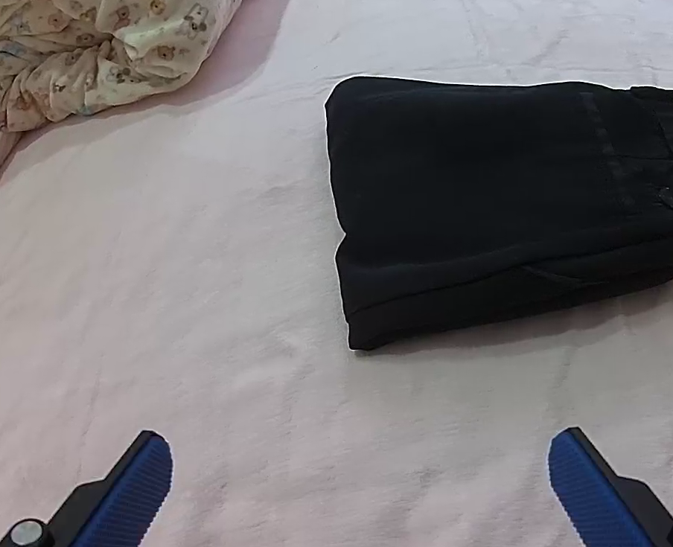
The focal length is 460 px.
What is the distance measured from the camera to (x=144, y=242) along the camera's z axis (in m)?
0.381

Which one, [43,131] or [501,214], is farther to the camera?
[43,131]

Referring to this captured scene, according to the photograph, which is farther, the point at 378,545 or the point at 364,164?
the point at 364,164

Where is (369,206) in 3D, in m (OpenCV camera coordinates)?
(0.023, -0.047, 0.313)

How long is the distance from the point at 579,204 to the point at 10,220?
599 mm

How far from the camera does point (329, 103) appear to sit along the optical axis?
0.400 m

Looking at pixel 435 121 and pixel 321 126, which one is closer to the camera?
pixel 435 121

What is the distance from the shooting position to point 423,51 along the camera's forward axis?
50.9cm

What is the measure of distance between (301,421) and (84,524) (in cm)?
19.4

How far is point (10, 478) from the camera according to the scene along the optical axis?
0.258 meters

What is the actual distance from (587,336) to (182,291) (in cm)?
29.3

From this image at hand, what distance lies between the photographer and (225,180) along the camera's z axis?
1.348 feet

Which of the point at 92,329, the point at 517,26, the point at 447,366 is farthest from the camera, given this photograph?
the point at 517,26

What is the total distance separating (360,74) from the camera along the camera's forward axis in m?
0.495

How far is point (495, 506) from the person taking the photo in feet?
0.679

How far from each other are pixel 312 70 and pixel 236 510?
48.1 cm

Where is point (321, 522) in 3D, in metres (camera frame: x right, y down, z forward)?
(-0.009, 0.133, 0.218)

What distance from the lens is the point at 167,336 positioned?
314 millimetres

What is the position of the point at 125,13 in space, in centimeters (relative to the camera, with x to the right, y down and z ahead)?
(-26.7, -33.2, 46.1)

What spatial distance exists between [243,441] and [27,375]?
0.215 meters

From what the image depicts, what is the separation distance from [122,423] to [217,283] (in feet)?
0.409

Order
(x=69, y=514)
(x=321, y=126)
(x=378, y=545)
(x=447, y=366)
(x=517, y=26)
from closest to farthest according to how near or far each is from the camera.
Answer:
(x=69, y=514), (x=378, y=545), (x=447, y=366), (x=321, y=126), (x=517, y=26)

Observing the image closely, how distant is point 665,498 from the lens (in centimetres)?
18.3
